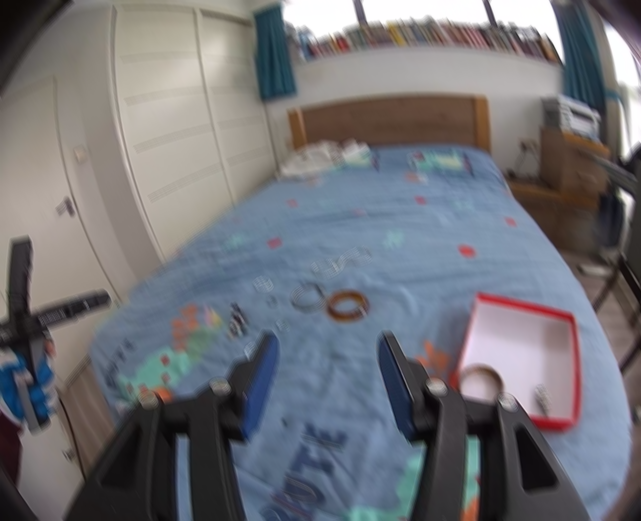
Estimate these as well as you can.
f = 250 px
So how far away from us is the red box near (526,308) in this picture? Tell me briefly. It's roughly 32.0 cm from the lens.
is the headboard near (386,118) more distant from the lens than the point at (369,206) yes
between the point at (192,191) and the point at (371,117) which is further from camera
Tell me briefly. The point at (371,117).
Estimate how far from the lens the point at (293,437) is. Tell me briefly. The point at (293,437) sits about 27.5 cm away.
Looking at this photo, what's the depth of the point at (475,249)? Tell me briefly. Looks like 56.0 cm.
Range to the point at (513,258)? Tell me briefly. Close to 48.9 cm.
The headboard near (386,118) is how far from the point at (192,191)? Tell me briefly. Around 143.6 cm.
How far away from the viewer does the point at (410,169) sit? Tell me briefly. 130.1 cm or so.
